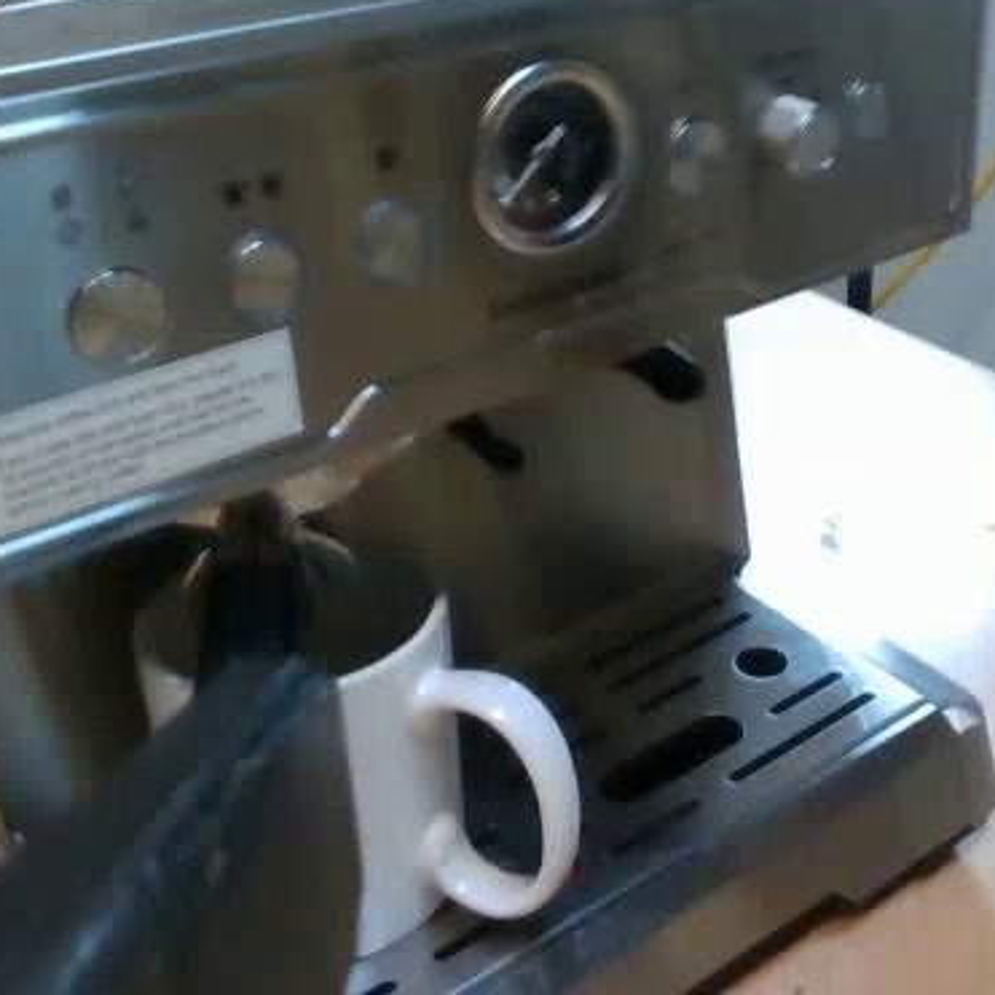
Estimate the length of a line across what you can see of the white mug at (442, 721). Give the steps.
Physical span ~ 9.4 cm
Opposite edges: (418, 570), (474, 911)
Apparent span = sqrt((474 - 418)**2 + (911 - 570)**2) = 346 px
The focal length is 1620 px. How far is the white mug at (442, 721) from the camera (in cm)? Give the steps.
Depth = focal length * physical span / apparent span = 1620 * 9.4 / 346 = 44.0 cm
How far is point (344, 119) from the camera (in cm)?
32.9
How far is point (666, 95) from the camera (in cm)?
38.7
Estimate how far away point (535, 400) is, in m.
0.528
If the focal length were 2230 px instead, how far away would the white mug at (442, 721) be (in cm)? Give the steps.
Depth = focal length * physical span / apparent span = 2230 * 9.4 / 346 = 60.6 cm
